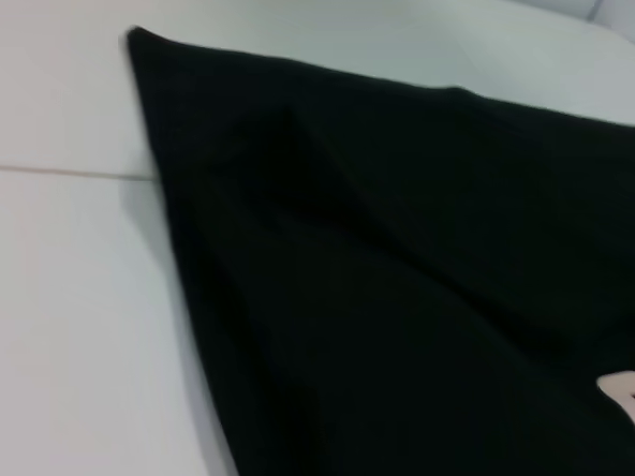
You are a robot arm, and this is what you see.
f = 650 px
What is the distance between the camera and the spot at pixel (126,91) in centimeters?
39.0
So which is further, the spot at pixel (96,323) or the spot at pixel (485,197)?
spot at pixel (485,197)
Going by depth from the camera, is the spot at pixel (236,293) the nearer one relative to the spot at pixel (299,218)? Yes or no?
Yes
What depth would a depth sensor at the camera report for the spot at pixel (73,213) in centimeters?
28.6
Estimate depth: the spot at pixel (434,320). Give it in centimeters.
27.2
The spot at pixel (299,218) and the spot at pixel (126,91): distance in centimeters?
14.4
